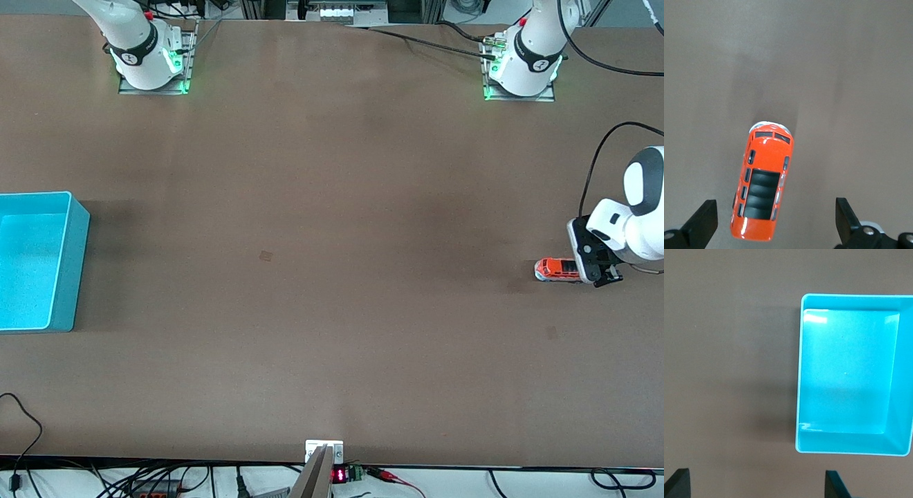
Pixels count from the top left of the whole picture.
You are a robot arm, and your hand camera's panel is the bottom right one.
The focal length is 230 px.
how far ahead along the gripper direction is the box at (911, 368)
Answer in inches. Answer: 12.3 in
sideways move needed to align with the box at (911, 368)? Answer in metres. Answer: Right: 0.295 m
